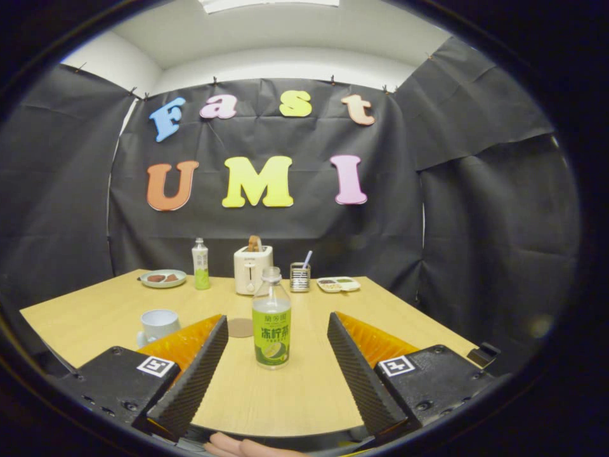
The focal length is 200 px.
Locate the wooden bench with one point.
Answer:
(97, 314)

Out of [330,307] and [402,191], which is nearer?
[330,307]

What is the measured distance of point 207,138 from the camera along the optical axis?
91.9 centimetres

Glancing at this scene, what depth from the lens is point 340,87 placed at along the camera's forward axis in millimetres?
1038

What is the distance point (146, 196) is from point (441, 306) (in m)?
1.677

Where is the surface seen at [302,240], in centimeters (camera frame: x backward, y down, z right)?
(-95.0, 6.2, -1.0)

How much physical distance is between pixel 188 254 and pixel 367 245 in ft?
2.912

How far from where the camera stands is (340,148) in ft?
3.307

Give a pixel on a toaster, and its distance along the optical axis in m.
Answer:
[252, 268], 0.620 m

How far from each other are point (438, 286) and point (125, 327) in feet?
4.055

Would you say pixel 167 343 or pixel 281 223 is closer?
pixel 167 343

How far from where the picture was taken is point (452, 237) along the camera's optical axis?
0.783 meters

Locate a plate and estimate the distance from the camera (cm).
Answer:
(162, 278), 64.3 cm

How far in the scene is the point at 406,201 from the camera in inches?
39.23

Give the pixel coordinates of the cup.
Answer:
(158,324)

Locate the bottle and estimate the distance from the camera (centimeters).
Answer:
[271,320], 25.8 centimeters

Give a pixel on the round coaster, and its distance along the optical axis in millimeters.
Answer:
(240, 327), 406 millimeters

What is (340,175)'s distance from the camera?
0.988 meters

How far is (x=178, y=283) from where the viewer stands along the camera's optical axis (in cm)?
64.6

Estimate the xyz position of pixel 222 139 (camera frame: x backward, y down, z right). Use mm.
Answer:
(-934, -555, -420)

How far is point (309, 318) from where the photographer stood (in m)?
0.480

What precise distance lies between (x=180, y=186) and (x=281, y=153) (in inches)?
21.93
